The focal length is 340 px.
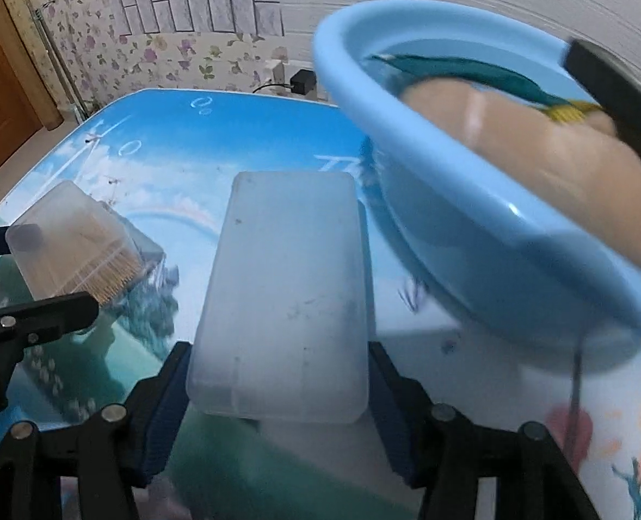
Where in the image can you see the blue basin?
[490,242]

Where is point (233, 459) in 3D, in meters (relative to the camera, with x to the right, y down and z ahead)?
(-0.031, 0.077, 0.108)

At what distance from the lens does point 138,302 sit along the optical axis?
148 mm

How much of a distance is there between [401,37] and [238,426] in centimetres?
22.5

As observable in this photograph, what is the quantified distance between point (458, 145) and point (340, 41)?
74 millimetres

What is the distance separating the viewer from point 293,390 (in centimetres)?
9.9

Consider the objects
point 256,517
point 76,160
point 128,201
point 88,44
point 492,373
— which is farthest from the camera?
point 88,44

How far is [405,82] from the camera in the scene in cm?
10.6

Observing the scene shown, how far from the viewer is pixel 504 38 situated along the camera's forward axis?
7.14 inches

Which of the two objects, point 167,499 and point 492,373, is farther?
point 492,373

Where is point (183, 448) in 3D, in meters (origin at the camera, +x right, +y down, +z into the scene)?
(-0.052, 0.076, 0.109)

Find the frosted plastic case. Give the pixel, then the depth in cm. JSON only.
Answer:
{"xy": [283, 296], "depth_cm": 11.5}

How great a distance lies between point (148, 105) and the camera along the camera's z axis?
0.279 metres

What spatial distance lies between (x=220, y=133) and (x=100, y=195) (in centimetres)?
10.2

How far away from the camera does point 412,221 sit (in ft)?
0.421

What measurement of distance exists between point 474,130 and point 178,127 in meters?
0.236

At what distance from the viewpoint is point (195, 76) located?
0.856 m

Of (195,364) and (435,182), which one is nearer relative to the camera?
(435,182)

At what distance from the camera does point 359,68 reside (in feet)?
0.293
